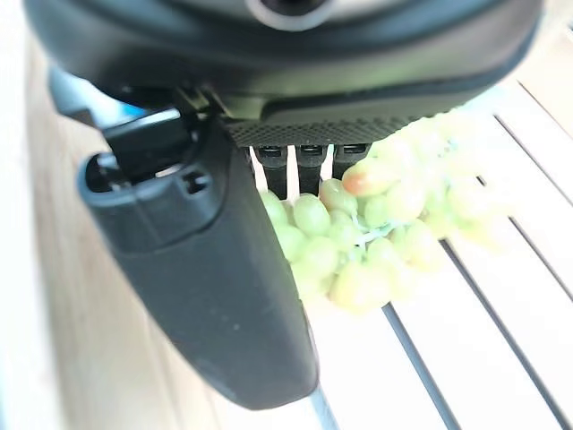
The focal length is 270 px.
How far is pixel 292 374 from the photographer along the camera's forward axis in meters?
0.09

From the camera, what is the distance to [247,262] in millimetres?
63

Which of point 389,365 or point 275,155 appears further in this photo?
point 389,365

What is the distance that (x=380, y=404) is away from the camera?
0.16 m

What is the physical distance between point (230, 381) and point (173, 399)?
0.302 feet

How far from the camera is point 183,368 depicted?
15.0 cm

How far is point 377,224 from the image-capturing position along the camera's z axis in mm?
146

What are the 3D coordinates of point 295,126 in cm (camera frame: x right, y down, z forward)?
(0.3, -2.5, 7.0)

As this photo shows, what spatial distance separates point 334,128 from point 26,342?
14.7 cm

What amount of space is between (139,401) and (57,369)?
0.144 ft

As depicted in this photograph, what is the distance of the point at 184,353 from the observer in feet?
0.24

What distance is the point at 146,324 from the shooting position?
15.6 cm

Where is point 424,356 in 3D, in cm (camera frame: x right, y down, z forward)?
(8.8, 8.5, 16.9)

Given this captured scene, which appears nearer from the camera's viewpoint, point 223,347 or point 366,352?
point 223,347

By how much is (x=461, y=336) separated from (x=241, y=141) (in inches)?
7.54

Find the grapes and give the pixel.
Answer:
(376,241)

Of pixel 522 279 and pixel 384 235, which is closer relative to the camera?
pixel 384 235

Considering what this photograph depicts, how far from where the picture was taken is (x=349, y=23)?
0.128ft
